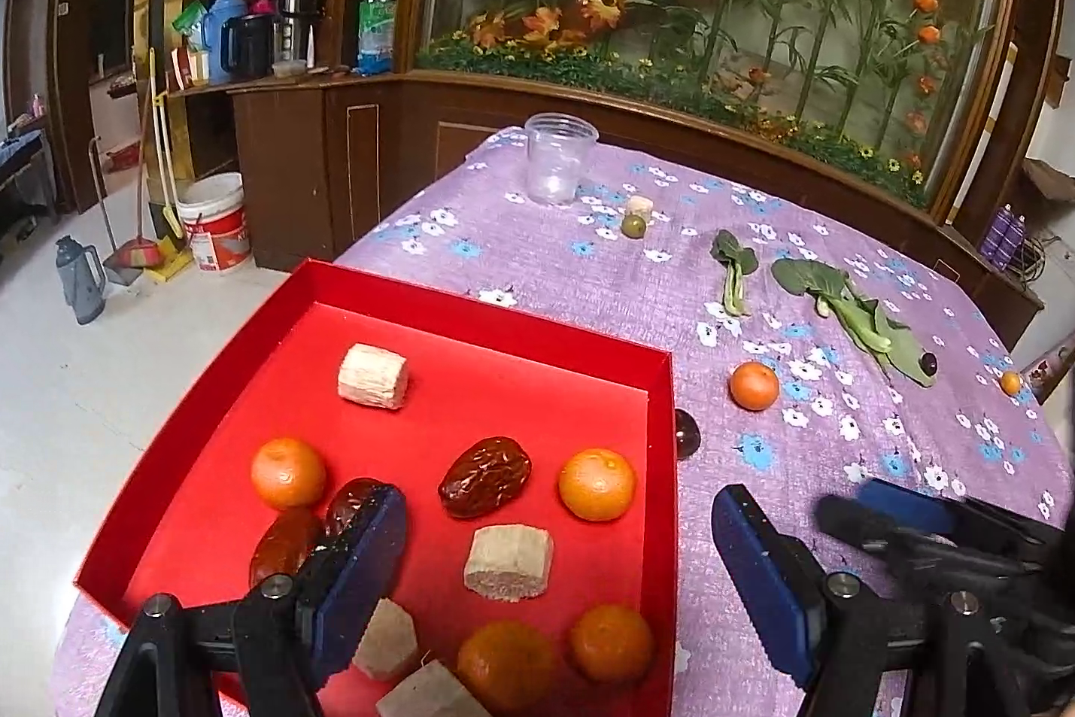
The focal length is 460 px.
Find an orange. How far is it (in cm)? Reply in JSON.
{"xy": [506, 664], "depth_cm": 12.9}
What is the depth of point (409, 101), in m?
1.194
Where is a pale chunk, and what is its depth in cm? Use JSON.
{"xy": [431, 712], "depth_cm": 11.1}
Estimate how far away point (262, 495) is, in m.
0.160
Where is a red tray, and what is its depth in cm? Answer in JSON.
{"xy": [184, 524], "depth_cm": 15.0}
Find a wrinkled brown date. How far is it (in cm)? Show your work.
Position in the image: (489, 474)
Opposite edges: (465, 451), (501, 505)
Span in pixels = sqrt((501 - 465)**2 + (505 - 451)**2) = 65 px
Real span ~ 2.9 cm
Depth = focal length * real span / span in pixels = 460 * 2.9 / 65 = 20.5 cm
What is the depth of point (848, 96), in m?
1.038
